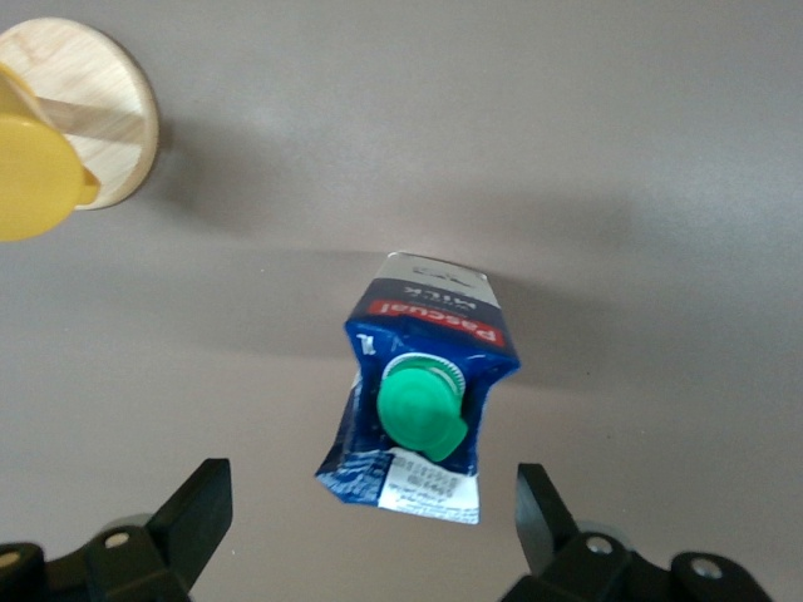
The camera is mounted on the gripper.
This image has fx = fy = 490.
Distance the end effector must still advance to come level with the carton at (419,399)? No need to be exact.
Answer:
14 millimeters.
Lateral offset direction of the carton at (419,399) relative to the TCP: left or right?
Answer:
Pretty sure it's right.
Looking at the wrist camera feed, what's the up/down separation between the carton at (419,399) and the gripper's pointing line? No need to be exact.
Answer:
Just 28 millimeters up.
